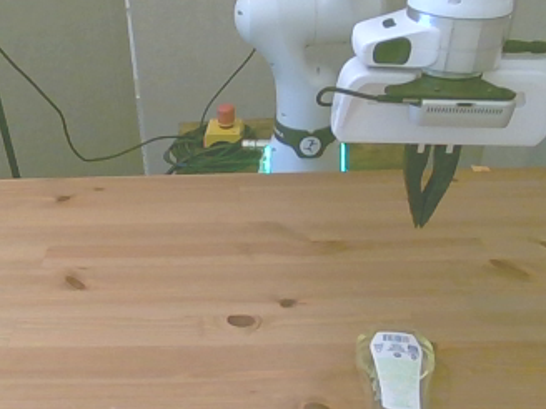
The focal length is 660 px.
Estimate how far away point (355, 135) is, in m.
0.620
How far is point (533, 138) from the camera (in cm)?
61.1
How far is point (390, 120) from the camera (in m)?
0.610
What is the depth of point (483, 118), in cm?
60.3
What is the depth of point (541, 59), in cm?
58.6
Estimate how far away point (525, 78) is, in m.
0.581
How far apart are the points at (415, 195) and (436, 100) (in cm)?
10.2
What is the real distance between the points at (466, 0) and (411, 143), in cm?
14.4
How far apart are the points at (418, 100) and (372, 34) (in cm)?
7.6
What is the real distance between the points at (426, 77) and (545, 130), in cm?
12.6
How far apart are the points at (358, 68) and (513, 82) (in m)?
0.137
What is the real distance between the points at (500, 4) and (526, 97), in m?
0.101
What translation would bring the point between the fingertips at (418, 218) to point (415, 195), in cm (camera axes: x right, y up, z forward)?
-1.2, 2.3, -2.7
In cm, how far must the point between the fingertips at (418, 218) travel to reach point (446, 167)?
6.8
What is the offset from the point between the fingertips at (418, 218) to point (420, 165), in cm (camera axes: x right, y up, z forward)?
-1.2, 5.1, -4.4
